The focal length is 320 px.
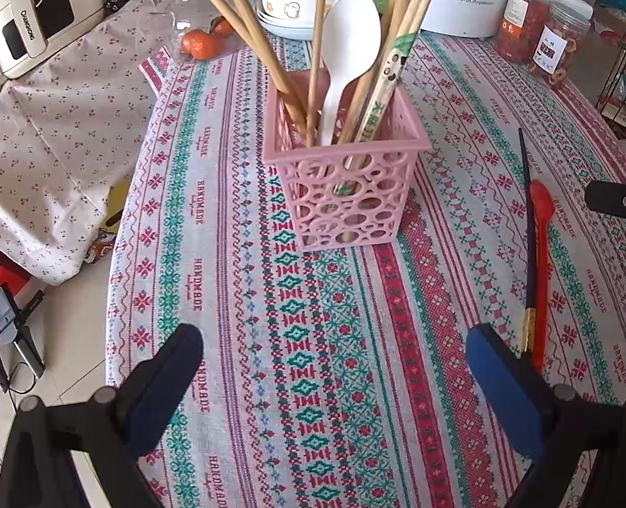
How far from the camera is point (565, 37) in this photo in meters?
0.214

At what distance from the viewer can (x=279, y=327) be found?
20.0cm

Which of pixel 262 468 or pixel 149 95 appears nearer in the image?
pixel 262 468

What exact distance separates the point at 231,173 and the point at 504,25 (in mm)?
407

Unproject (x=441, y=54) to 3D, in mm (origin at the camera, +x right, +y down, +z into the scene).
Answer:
(162, -256, 319)

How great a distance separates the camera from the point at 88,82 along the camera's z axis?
37.3 cm

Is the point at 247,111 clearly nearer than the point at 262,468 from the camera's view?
No

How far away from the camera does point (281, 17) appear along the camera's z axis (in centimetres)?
30.8

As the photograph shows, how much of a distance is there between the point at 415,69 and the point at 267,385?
0.353 m

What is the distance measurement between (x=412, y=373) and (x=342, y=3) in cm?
21.9

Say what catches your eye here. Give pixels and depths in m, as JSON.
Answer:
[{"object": "white spoon", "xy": [347, 50], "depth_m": 0.147}, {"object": "pink basket", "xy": [347, 183], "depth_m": 0.157}, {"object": "patterned desk", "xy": [244, 275], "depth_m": 0.217}]

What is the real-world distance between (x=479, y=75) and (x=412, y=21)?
0.249 m

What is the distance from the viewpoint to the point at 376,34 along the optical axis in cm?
13.4

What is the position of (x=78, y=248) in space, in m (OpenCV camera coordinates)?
(-0.452, -0.003, 0.481)

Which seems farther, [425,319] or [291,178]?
[425,319]

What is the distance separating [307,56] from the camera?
1.066ft

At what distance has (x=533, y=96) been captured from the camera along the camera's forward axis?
28.0 centimetres

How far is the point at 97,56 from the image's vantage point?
0.356 m
